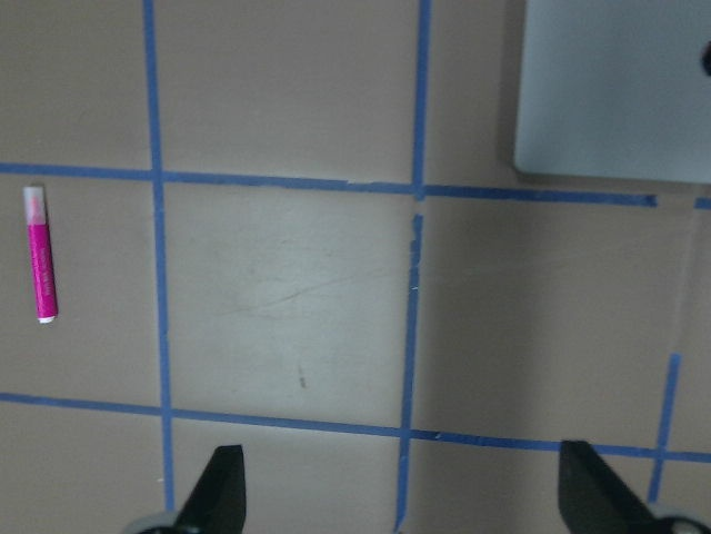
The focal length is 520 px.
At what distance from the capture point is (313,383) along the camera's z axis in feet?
1.656

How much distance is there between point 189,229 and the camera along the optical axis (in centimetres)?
48.4

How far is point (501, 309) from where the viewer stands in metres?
0.476

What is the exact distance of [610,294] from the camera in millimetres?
465

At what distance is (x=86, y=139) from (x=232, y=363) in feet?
0.819

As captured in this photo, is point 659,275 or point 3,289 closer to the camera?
point 659,275

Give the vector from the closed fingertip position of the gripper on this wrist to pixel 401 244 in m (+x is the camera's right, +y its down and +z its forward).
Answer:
(0.027, -0.080, 0.311)

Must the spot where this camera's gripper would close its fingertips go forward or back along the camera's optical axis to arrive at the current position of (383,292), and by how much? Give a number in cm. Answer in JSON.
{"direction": "forward", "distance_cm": 32.1}

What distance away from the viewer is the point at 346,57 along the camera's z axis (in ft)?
1.455

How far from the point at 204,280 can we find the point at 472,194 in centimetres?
26.2

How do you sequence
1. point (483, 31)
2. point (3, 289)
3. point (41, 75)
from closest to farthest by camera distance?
1. point (483, 31)
2. point (41, 75)
3. point (3, 289)

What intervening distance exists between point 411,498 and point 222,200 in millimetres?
348

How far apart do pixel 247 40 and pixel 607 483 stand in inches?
17.27

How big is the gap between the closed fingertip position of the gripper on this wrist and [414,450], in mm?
373

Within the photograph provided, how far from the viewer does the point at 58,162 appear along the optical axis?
48.1 cm

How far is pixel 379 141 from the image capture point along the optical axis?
45.5 cm

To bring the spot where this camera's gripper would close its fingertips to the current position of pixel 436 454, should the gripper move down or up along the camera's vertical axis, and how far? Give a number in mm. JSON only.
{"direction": "down", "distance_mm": 126}

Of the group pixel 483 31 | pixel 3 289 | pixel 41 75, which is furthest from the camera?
pixel 3 289

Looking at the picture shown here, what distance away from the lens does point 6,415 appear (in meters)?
0.540

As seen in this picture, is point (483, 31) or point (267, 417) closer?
point (483, 31)

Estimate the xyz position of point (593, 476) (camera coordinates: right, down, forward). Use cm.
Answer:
(5.6, 5.0, 12.3)

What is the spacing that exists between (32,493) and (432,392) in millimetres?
447

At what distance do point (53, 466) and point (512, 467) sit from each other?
47.8 cm

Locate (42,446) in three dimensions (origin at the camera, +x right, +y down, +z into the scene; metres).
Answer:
(-0.334, 0.188, 0.544)

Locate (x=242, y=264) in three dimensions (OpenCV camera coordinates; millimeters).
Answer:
(-109, -5, 487)

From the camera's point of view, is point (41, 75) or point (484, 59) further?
point (41, 75)

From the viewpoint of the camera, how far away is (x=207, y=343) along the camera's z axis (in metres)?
0.505
